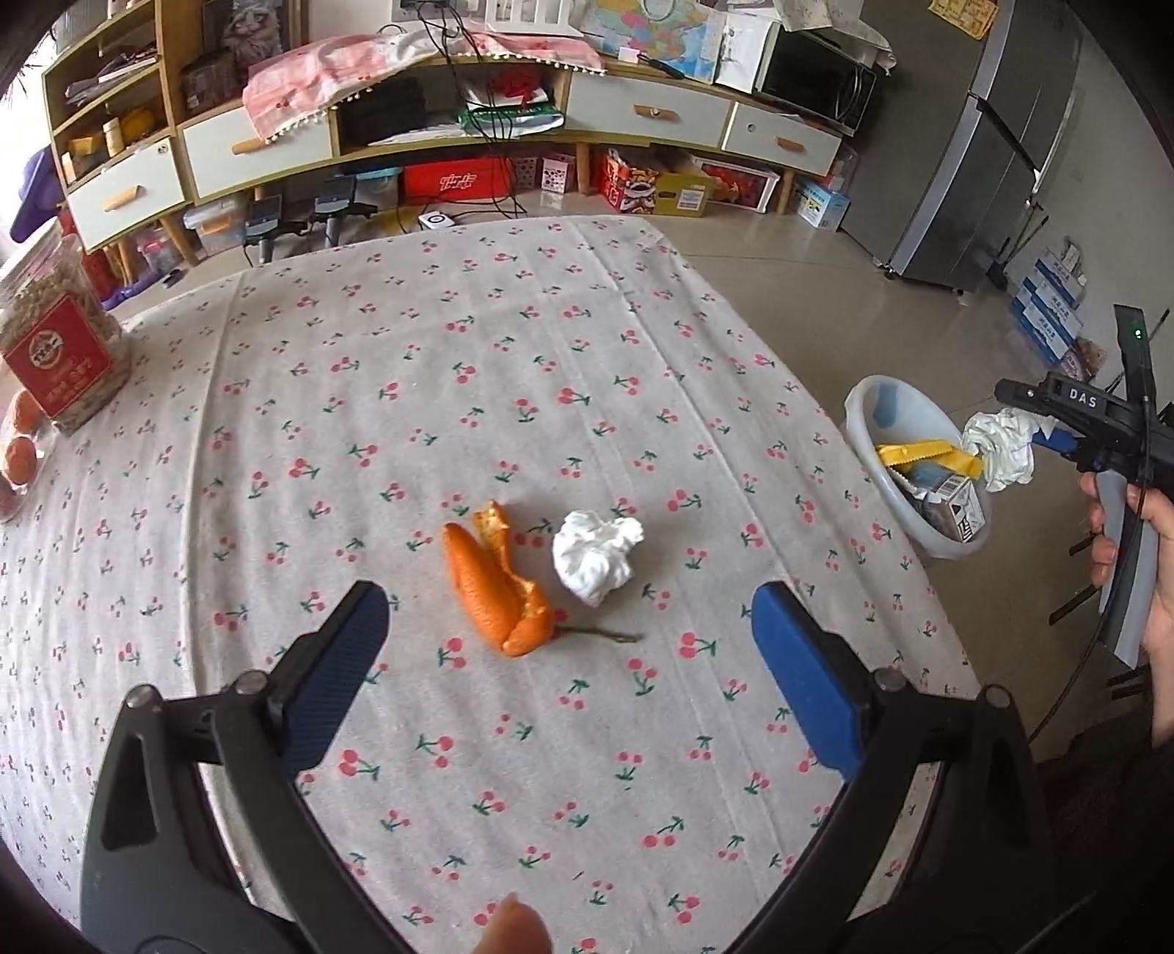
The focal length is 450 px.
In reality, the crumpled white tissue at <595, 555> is 3.6 cm wide.
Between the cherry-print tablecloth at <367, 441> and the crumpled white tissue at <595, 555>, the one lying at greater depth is the cherry-print tablecloth.
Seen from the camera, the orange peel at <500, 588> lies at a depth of 17.7 cm.
